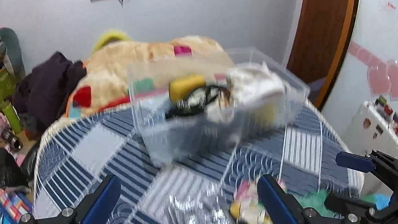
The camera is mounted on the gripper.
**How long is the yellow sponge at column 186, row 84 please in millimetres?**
68 mm

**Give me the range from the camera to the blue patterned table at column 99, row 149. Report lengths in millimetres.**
233 mm

